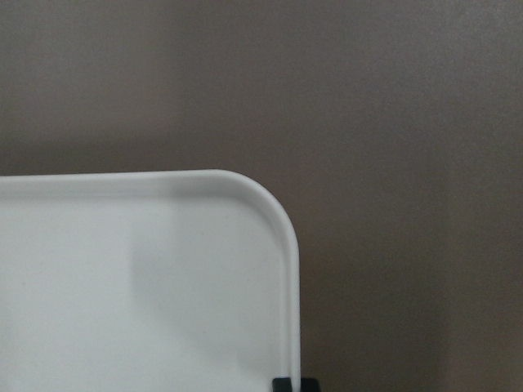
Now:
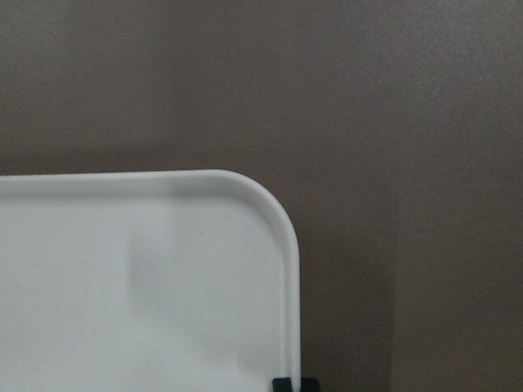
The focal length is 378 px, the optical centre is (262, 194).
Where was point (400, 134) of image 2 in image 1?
[463, 141]
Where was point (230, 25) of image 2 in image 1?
[293, 48]
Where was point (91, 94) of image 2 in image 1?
[164, 117]
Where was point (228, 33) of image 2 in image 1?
[292, 56]
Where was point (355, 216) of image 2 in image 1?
[423, 219]
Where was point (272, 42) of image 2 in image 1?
[334, 62]
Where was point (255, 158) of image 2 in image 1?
[324, 170]
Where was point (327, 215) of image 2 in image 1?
[396, 219]
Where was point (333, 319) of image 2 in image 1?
[407, 317]
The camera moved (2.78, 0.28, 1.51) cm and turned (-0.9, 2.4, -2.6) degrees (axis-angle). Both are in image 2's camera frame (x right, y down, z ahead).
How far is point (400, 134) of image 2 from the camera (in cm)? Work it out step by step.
In image 1: (463, 141)
Lens distortion: small
Corrected for the turn = (463, 141) rotated by (0.9, -2.4, 2.6) degrees = (446, 145)
Parallax in x = 446 - 400 = 46 px
Pixels from centre = 446 - 262 = 184 px
Depth = (focal length · move right - pixels from centre · move ahead) / parallax = (378 · 2.78 - 184 · 1.51) / 46 = (1050.84 - 277.84) / 46 = 773 / 46 = 16.8 cm
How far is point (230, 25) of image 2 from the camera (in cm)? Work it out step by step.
In image 1: (293, 48)
Lens distortion: small
Corrected for the turn = (293, 48) rotated by (0.9, -2.4, 2.6) degrees = (284, 43)
Parallax in x = 284 - 230 = 54 px
Pixels from centre = 284 - 262 = 22 px
Depth = (focal length · move right - pixels from centre · move ahead) / parallax = (378 · 2.78 - 22 · 1.51) / 54 = (1050.84 - 33.22) / 54 = 1017.62 / 54 = 18.8 cm
